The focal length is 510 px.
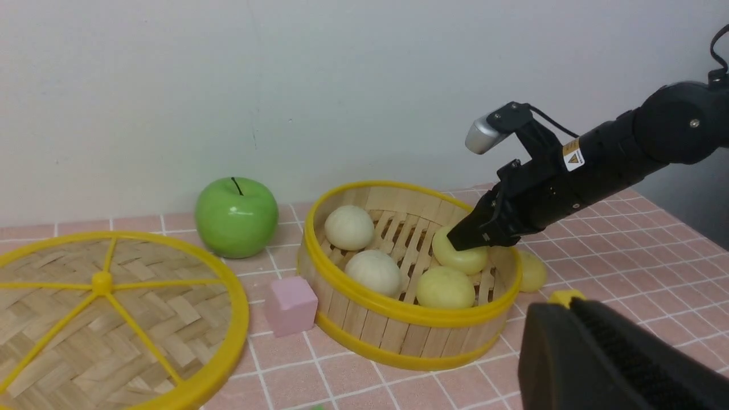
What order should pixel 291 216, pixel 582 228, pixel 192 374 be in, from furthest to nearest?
1. pixel 582 228
2. pixel 291 216
3. pixel 192 374

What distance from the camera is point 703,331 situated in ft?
2.04

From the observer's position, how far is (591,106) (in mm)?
790

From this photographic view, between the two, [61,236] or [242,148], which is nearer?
[61,236]

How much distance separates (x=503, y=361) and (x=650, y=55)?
56.1cm

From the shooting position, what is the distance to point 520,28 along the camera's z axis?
640mm

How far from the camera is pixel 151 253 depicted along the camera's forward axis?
18.25 inches

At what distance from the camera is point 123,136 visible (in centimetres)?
49.8

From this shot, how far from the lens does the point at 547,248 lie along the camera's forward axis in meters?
0.72

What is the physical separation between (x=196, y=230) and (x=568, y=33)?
1.741ft

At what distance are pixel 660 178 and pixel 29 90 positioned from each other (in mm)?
1030

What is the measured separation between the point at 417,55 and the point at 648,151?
288 millimetres

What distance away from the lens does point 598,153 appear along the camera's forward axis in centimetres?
41.5

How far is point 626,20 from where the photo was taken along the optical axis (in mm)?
713

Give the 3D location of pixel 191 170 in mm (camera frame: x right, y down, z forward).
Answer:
(-187, -44, 549)

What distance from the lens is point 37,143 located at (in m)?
0.47

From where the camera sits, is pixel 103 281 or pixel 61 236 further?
pixel 61 236

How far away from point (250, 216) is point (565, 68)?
48.9 cm

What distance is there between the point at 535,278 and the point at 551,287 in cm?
7.8

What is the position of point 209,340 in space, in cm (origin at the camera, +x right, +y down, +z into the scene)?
(-12.3, 10.1, 40.3)

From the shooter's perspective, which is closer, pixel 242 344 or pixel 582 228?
pixel 242 344

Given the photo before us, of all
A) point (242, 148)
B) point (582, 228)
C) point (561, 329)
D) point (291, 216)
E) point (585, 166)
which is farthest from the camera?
point (582, 228)

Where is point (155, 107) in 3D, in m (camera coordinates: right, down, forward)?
(-0.203, -0.099, 0.494)
